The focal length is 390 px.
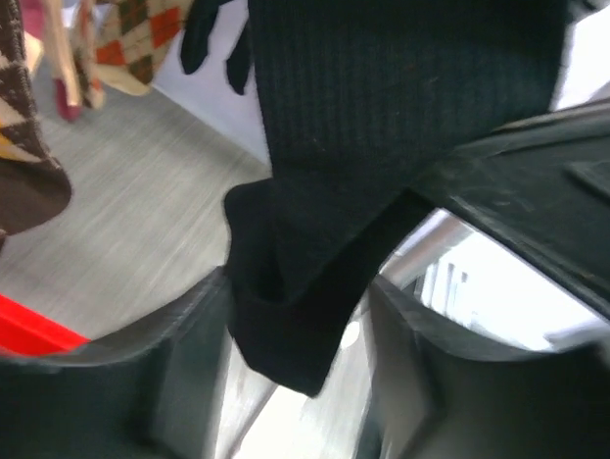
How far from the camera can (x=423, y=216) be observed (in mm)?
103

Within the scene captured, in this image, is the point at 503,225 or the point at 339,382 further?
the point at 339,382

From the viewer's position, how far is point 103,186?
0.445 m

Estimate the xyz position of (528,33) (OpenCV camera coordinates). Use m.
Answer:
(0.048, -0.042, 0.082)

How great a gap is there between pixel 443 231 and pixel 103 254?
0.341 m

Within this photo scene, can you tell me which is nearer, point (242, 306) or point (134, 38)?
point (242, 306)

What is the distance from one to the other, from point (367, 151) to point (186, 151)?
474 millimetres

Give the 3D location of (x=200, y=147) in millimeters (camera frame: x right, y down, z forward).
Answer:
(-147, -115, 540)

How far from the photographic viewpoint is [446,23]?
0.273ft

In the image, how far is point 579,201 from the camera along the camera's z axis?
0.298 feet

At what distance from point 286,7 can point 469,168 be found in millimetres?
58

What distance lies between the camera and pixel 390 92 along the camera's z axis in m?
0.090

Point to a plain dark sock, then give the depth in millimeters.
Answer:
(385,91), 90 millimeters

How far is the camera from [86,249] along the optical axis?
40.3 centimetres

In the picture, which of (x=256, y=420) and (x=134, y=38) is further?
(x=134, y=38)

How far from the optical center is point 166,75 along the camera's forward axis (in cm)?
54.6

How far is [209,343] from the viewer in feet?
0.351

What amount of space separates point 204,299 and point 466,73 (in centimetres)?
8.7
